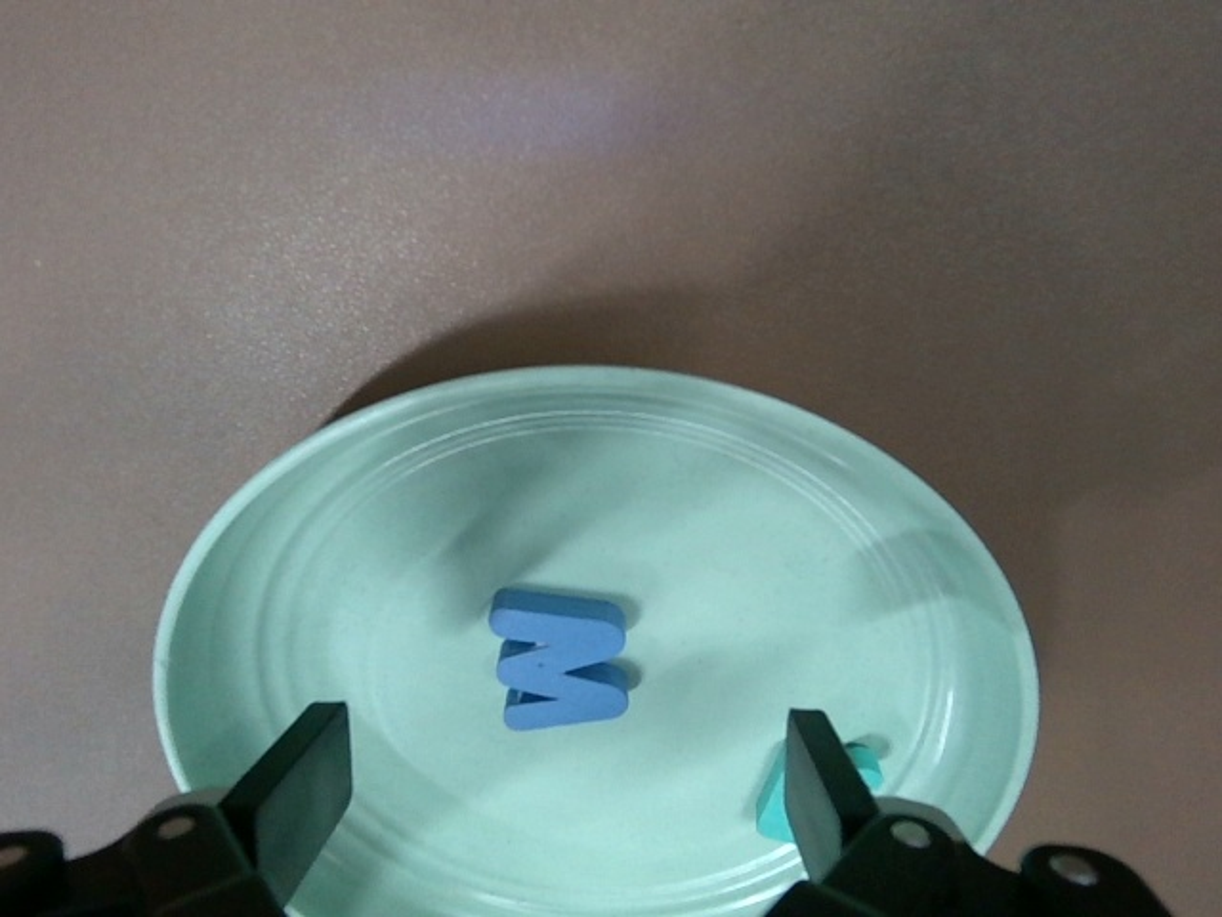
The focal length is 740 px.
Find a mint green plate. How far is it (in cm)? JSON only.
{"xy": [787, 572], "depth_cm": 17.3}
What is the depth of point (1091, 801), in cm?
21.1
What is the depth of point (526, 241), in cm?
14.4
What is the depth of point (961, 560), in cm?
14.6
